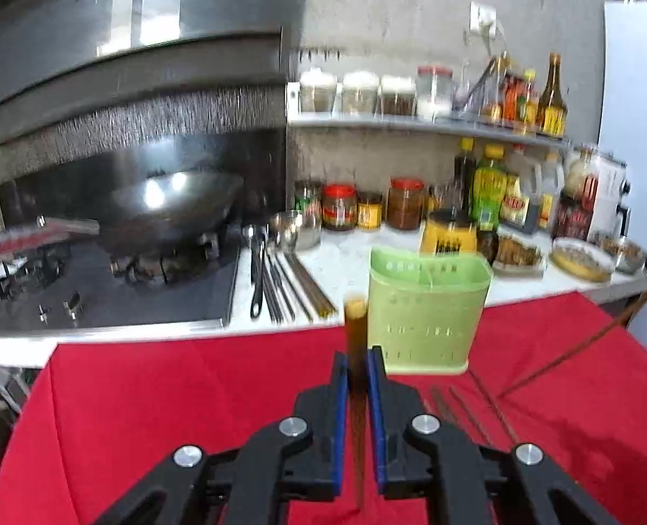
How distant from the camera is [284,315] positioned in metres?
0.51

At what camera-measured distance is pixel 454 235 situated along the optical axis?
1.692 ft

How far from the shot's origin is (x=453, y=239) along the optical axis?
517 millimetres

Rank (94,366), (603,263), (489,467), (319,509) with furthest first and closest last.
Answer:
(603,263)
(94,366)
(319,509)
(489,467)

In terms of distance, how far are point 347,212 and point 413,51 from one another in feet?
1.51

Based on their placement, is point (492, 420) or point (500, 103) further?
point (500, 103)

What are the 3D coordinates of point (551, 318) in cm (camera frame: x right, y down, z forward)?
(39.4, 9.3, 47.5)

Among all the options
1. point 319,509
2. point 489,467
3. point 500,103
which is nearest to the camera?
point 489,467

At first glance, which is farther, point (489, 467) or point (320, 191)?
point (320, 191)

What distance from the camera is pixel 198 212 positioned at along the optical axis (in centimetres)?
50.8

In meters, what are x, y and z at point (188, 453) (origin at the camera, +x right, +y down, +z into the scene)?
(-0.031, 0.041, 0.060)

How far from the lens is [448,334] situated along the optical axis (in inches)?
14.34

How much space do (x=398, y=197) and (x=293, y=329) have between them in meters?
0.47

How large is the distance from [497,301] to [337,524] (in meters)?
0.47

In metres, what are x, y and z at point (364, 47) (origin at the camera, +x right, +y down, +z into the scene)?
(0.089, -0.529, 0.693)

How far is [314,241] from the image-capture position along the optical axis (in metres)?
0.73

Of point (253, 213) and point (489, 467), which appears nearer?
point (489, 467)

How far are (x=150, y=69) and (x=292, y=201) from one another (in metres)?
0.50

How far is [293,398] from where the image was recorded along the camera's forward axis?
35.9cm

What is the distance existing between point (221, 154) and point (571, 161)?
96.3 cm

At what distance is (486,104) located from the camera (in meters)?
0.71

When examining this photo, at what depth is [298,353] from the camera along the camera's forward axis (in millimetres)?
428

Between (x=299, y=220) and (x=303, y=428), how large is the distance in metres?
0.70
